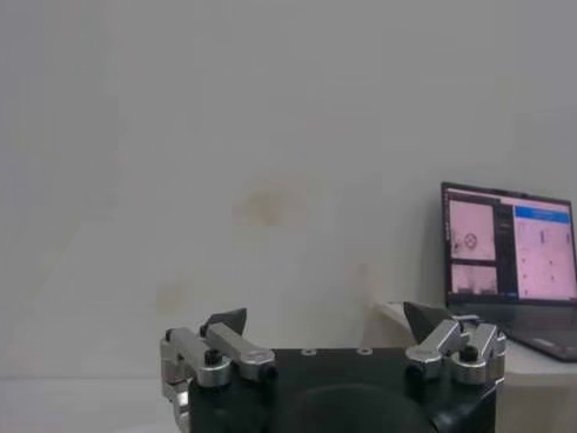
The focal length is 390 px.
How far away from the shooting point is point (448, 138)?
82.3 centimetres

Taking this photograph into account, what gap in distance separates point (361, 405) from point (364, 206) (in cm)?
67.3

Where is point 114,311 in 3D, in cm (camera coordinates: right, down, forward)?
(-30.3, 16.5, 68.8)

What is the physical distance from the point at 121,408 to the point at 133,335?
144mm

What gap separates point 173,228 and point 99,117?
0.227 m

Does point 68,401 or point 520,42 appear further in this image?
point 520,42

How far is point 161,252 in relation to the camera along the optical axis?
705 mm

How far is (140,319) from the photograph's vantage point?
696mm

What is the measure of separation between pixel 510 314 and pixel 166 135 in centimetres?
70.3

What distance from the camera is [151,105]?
70.0 centimetres

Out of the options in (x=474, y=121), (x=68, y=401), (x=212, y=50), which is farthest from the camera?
(x=474, y=121)

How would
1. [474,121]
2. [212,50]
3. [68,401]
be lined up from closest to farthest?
[68,401] < [212,50] < [474,121]

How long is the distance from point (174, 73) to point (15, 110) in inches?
10.29

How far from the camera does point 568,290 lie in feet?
2.645

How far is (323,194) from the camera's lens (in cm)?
76.5

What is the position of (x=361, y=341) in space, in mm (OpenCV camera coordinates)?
(150, 257, 783)

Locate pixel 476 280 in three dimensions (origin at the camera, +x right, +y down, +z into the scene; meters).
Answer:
(0.378, 0.128, 0.753)

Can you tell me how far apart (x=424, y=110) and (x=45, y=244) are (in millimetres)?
764

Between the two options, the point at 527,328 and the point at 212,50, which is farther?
the point at 212,50

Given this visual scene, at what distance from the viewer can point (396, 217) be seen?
31.43 inches

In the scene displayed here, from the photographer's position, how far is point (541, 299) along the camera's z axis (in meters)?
0.781

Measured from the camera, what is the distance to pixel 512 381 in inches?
17.82

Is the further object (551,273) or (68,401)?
(551,273)
